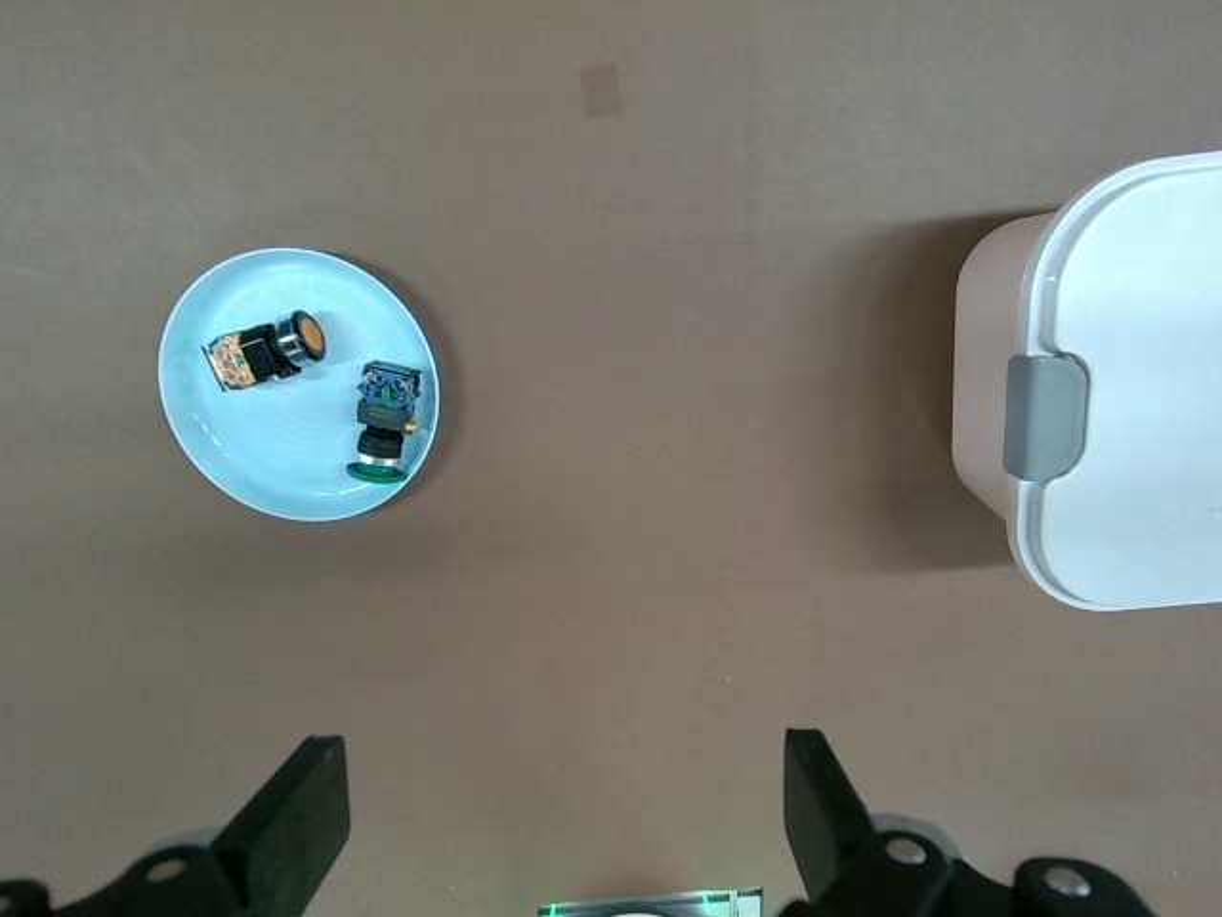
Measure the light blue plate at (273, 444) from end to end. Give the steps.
Actual span ≈ 18.4 cm
Endpoints: (159, 384), (436, 384)
Span in the image = 436 - 159 = 277 px
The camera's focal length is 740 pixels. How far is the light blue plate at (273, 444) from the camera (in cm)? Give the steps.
Depth = focal length × actual span / span in the image = 740 × 18.4 / 277 = 49.2 cm
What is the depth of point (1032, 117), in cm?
47.4
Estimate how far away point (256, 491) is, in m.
0.52
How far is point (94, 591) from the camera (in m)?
0.55
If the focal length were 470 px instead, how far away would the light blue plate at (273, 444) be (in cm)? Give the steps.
Depth = focal length × actual span / span in the image = 470 × 18.4 / 277 = 31.2 cm
